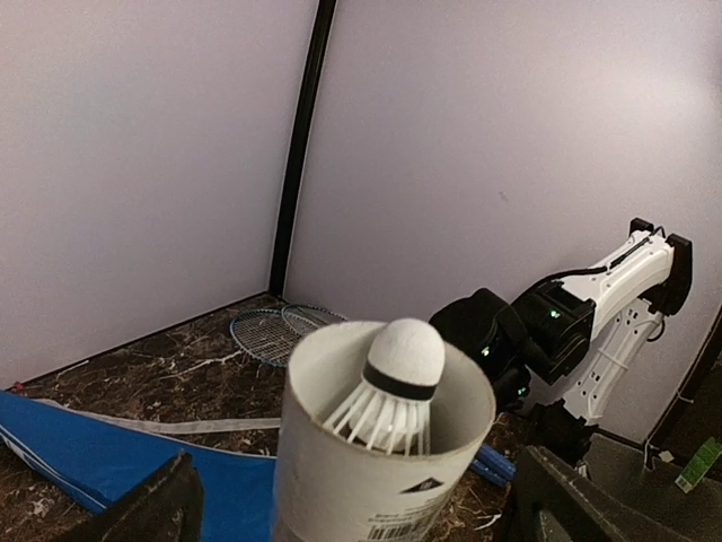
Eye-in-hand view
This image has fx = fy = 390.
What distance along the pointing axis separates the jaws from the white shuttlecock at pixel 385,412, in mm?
22 millimeters
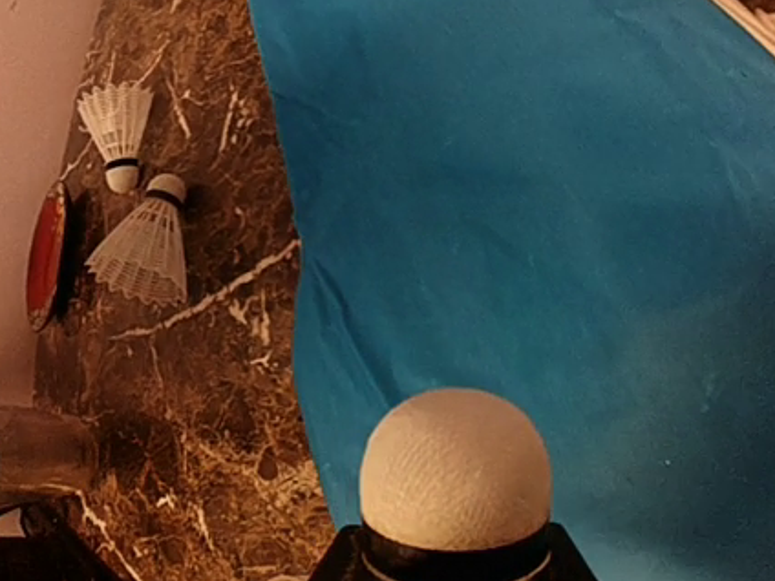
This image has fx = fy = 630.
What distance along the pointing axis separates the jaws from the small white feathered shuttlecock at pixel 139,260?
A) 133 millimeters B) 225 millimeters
B) 225 millimeters
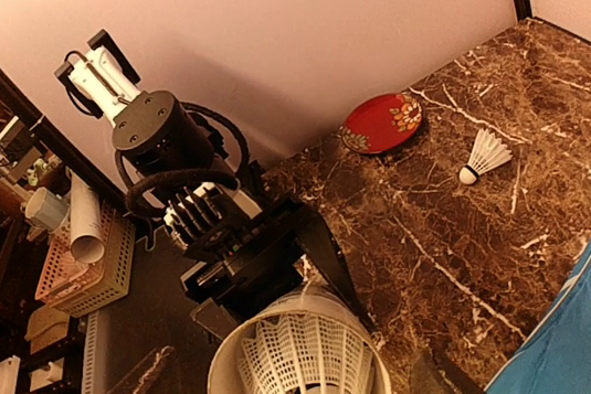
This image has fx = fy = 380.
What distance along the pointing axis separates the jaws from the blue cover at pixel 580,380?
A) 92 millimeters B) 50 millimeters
A) 92 millimeters
